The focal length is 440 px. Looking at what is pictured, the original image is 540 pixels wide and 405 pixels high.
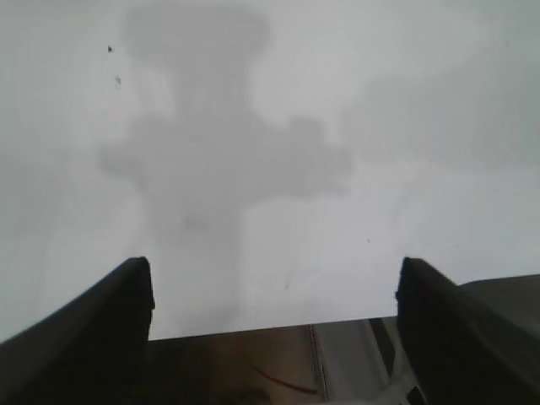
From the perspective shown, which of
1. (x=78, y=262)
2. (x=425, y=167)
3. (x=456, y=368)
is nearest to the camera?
(x=456, y=368)

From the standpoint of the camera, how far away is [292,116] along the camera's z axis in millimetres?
295

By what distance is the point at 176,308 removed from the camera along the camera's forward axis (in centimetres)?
35.4

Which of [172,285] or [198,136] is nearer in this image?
[198,136]

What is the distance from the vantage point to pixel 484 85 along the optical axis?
0.282m

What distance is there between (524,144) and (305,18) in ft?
0.551

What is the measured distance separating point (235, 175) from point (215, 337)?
14.3 centimetres

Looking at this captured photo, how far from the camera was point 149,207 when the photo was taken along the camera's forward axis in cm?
32.5

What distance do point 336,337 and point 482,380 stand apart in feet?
0.936

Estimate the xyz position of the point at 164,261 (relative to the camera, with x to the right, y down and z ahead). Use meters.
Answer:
(-0.087, 0.054, 0.340)

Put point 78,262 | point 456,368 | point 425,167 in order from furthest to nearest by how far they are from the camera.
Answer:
point 78,262 > point 425,167 > point 456,368

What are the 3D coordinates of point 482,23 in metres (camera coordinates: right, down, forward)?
(0.127, -0.104, 0.269)

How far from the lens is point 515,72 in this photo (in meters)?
0.278

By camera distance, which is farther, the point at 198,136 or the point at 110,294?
the point at 198,136

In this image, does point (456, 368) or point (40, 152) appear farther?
point (40, 152)

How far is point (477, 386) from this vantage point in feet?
0.271

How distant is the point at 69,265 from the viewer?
1.134 ft

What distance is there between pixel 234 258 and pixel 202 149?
0.089m

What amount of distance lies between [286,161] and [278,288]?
4.11 inches

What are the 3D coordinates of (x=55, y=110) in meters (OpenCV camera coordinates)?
(-0.154, -0.057, 0.305)

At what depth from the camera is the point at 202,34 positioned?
28.1 centimetres

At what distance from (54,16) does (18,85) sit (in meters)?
0.056

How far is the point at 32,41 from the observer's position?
292 mm
